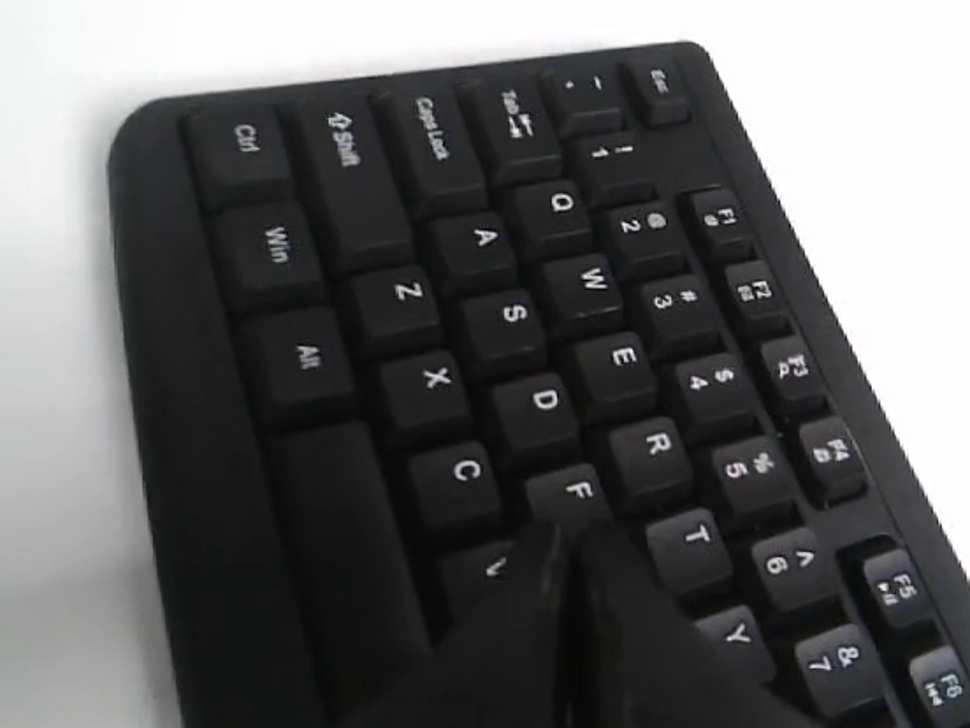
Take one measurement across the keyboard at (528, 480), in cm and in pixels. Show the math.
Actual span ≈ 14.7 cm
Endpoints: (151, 522), (896, 441)
Span in the image = √((896 - 151)² + (522 - 441)²) = 749 px
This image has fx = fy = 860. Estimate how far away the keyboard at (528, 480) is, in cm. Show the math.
Depth = focal length · actual span / span in the image = 860 · 14.7 / 749 = 16.9 cm
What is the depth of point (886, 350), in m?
0.225
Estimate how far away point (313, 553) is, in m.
0.147
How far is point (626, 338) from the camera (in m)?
0.177
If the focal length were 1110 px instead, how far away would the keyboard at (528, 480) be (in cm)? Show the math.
Depth = focal length · actual span / span in the image = 1110 · 14.7 / 749 = 21.8 cm
